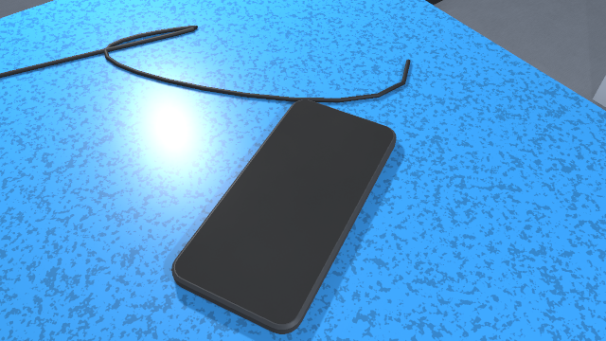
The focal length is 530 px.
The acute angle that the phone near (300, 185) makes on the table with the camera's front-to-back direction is 26 degrees.
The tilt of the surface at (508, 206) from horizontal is 0 degrees.
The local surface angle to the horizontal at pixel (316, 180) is 0 degrees.
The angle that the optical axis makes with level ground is 49 degrees.
